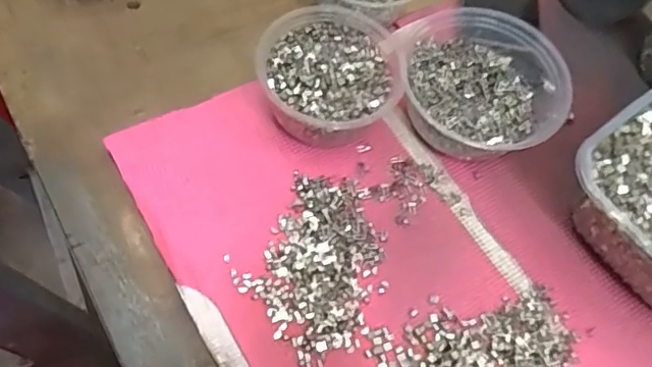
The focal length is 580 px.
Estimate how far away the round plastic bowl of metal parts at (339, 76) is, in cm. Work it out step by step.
Endpoints: (257, 76), (405, 76)
Actual size: about 12.4 cm
Size in the image = 405 - 257 = 148 px
Distance = focal length * actual size / size in the image = 580 * 12.4 / 148 = 48.6 cm
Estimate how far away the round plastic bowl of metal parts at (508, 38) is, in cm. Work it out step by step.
Endpoints: (405, 87), (573, 87)
Actual size: about 14.2 cm
Size in the image = 573 - 405 = 168 px
Distance = focal length * actual size / size in the image = 580 * 14.2 / 168 = 49.0 cm
